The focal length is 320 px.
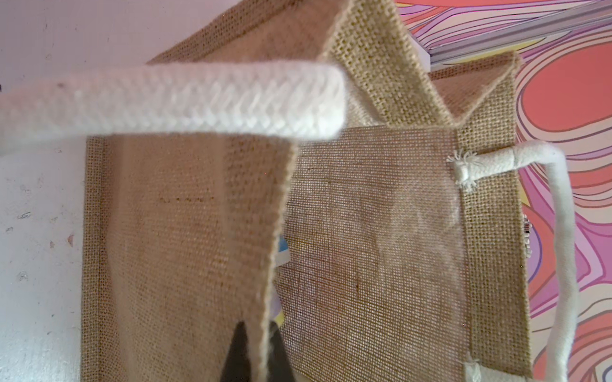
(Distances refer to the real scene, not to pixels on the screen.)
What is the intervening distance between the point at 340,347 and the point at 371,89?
21.3 cm

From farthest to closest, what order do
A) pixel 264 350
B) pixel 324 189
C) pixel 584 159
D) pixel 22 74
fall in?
pixel 584 159 > pixel 324 189 > pixel 22 74 > pixel 264 350

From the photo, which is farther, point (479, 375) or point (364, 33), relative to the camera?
point (479, 375)

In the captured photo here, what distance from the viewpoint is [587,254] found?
2.501 feet

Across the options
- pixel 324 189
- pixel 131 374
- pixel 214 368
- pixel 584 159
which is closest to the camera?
pixel 214 368

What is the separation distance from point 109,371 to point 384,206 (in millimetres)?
221

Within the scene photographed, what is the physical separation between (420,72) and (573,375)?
901 millimetres

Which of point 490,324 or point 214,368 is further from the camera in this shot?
point 490,324

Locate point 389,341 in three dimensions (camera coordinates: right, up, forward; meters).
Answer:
(0.056, -0.098, 0.250)

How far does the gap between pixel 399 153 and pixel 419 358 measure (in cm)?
13.1

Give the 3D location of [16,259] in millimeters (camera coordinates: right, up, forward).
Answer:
(-196, -44, 190)

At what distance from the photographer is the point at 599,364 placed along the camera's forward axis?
2.468 feet

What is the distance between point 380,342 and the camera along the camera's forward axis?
0.829 ft

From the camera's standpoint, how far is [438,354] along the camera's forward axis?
238mm

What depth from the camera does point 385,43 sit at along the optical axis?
0.098 metres

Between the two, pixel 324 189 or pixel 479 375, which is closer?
pixel 479 375

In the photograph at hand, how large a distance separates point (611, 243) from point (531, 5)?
1.570 feet

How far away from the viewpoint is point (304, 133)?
71 mm

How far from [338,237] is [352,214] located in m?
0.023

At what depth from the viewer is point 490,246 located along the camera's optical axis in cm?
23.5

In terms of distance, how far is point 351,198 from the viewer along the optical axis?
10.90 inches

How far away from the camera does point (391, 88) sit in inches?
4.61

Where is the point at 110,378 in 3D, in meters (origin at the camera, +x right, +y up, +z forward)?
(-0.127, -0.114, 0.199)
